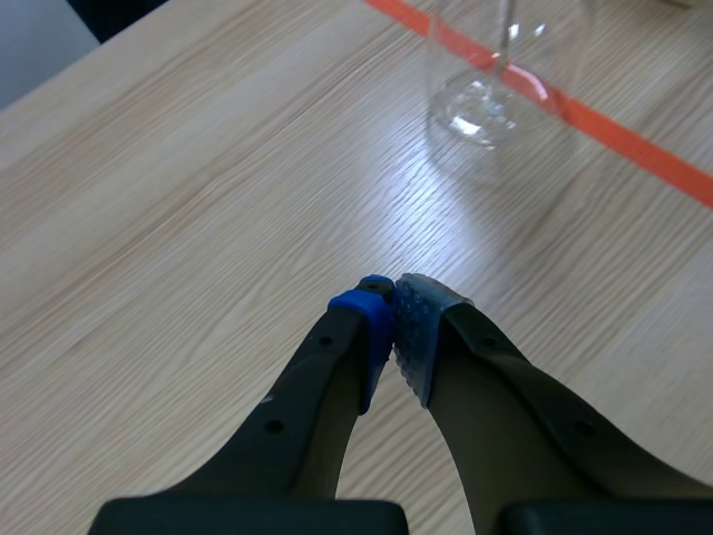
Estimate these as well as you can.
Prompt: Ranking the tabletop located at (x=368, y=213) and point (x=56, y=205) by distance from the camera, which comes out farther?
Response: Point (x=56, y=205) is further away.

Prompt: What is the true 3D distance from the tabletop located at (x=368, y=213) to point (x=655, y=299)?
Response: Looks like 17.1 cm.

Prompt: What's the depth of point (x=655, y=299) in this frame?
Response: 23.5 cm, roughly.

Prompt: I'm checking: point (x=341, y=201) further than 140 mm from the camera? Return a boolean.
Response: true

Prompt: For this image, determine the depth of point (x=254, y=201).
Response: I'd estimate 30.2 cm.

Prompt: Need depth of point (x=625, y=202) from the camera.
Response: Maybe 26.1 cm.

